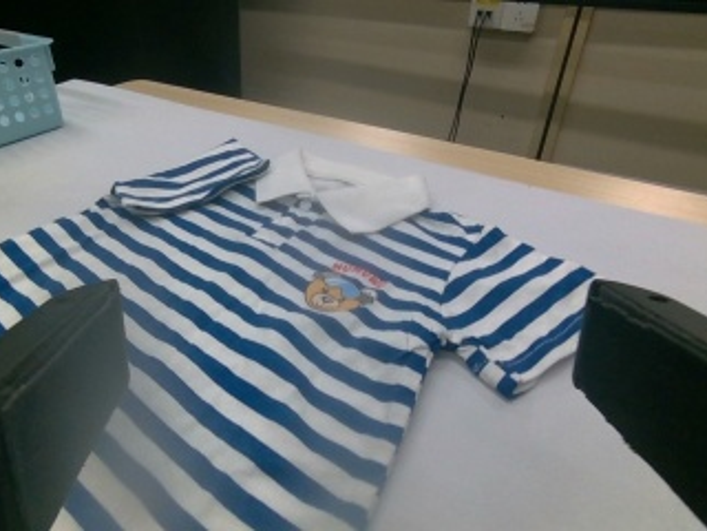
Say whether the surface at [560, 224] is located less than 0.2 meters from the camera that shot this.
Nope.
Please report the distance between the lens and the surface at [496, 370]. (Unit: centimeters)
Estimated at 22.3 centimeters.
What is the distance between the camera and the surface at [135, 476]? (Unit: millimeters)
Depth: 174 millimeters.
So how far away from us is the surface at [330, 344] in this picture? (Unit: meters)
Its depth is about 0.233 meters.
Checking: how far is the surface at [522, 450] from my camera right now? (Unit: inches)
The depth is 7.6 inches.
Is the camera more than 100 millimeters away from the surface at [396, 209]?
Yep.
